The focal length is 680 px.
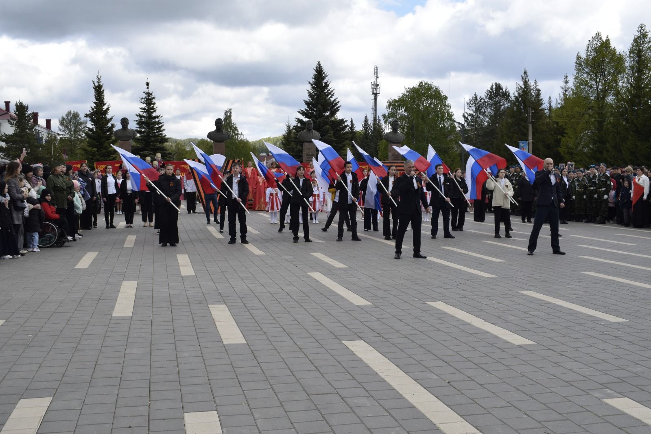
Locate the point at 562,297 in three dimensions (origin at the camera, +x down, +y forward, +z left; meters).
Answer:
(1.09, 9.18, -3.21)

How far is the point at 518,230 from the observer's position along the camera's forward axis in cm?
2067

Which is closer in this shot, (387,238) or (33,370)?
(33,370)

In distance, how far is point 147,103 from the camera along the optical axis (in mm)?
64938

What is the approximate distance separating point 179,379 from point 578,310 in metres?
5.17

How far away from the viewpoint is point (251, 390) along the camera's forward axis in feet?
16.6

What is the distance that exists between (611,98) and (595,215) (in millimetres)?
39099

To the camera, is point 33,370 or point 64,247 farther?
point 64,247

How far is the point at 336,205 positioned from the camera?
18.3 m

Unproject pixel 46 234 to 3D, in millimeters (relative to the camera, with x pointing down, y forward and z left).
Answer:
(392, 15297, 6306)

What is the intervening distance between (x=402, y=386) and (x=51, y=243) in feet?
40.2

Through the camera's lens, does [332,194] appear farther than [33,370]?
Yes

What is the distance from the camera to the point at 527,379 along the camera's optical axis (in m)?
5.36

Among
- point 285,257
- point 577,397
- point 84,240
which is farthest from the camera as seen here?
point 84,240

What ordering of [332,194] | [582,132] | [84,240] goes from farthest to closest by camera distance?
[582,132] > [332,194] > [84,240]

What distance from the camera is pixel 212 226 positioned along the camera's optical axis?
865 inches

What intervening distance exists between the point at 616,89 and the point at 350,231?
44.0m

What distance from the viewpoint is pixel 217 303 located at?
871 centimetres

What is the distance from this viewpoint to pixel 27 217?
1455 centimetres

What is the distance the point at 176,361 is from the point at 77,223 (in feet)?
44.3

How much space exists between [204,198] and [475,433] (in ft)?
64.1

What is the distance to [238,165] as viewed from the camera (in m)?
17.8

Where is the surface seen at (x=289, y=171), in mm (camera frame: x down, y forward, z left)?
(-1285, 18969, 1011)
